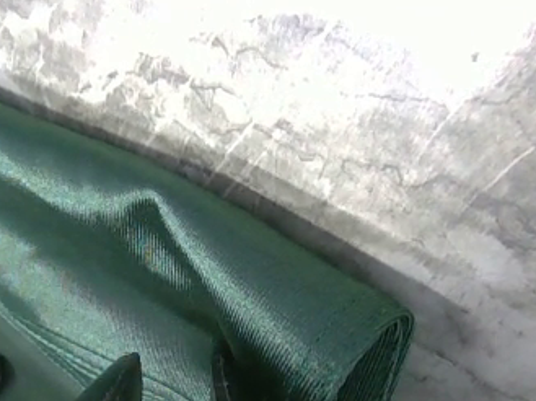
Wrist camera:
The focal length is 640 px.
> How far are the gripper fingertips from the cloth @ (18, 238)? Round it.
2 inches.
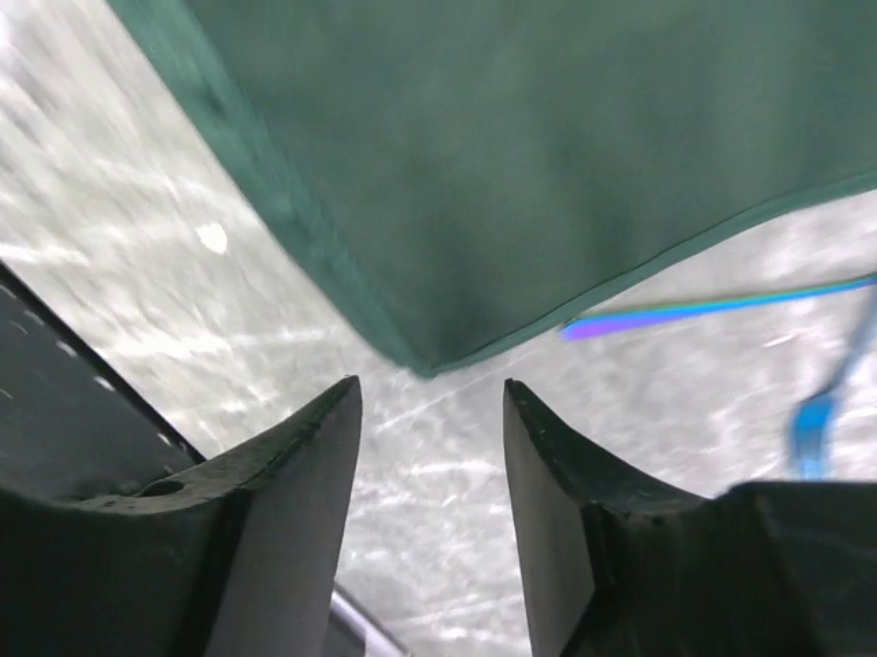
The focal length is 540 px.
> How far are the gripper fingertips from the blue fork @ (809, 431)? Round it.
10 inches.
